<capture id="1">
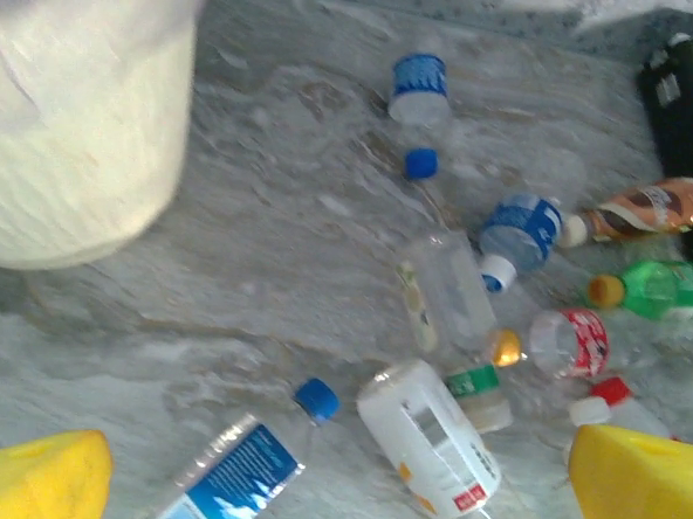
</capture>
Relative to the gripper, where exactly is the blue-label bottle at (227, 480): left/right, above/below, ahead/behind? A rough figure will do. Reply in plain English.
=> 68 mm to the left, 166 mm down and 136 mm forward to reach the blue-label bottle at (227, 480).
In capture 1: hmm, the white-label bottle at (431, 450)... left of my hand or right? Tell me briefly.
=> Right for the white-label bottle at (431, 450).
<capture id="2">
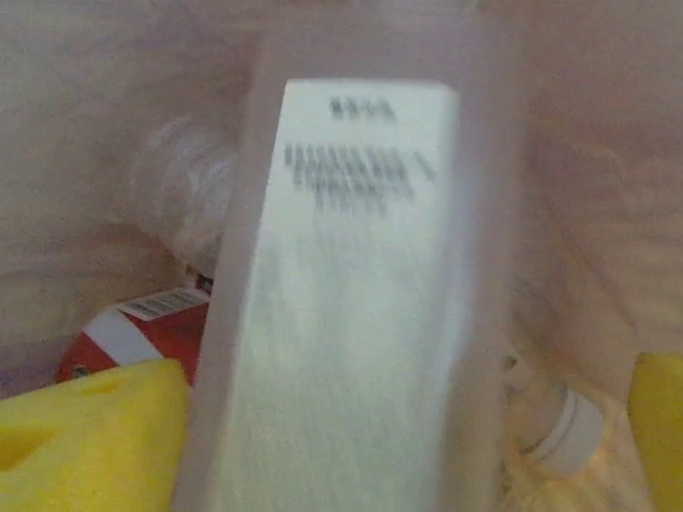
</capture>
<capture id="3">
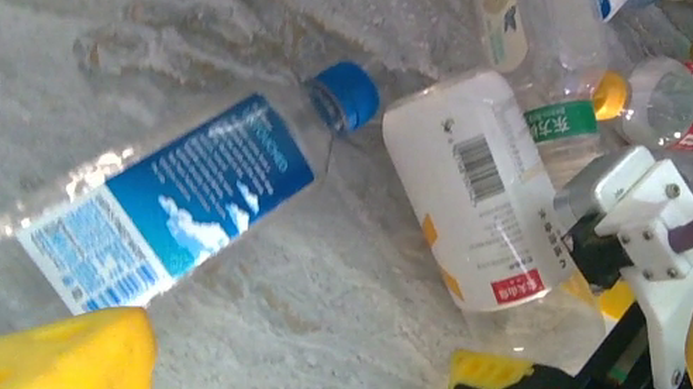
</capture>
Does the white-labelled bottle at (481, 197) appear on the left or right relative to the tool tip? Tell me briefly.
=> Right, no doubt.
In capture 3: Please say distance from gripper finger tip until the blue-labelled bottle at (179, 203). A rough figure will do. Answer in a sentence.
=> The fingertips are 123 mm from the blue-labelled bottle at (179, 203).
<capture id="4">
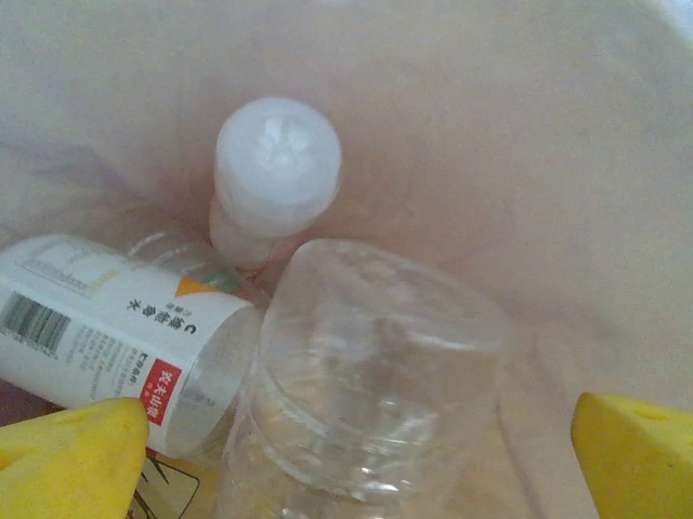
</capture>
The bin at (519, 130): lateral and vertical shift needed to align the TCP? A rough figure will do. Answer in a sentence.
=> It needs 58 mm to the right and 49 mm up.
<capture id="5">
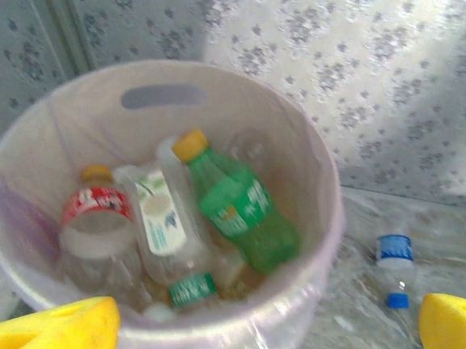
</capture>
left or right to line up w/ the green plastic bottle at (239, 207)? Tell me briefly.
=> Left for the green plastic bottle at (239, 207).
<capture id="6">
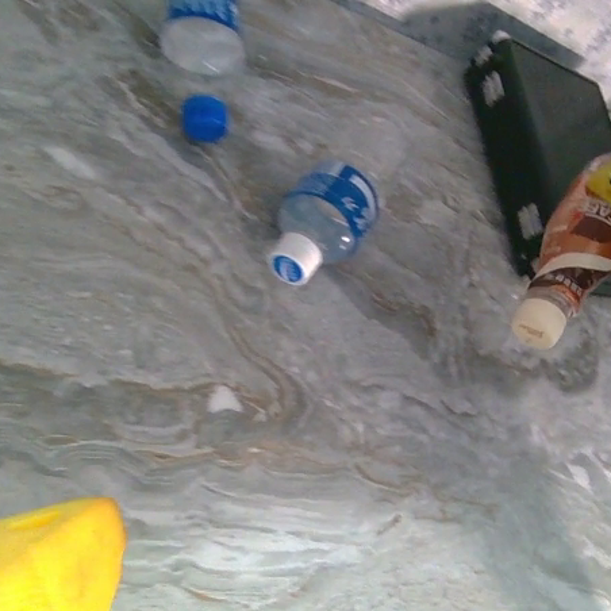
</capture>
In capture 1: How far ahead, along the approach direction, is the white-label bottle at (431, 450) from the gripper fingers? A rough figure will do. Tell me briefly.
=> Close to 167 mm.
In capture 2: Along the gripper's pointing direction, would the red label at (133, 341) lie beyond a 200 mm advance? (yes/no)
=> No
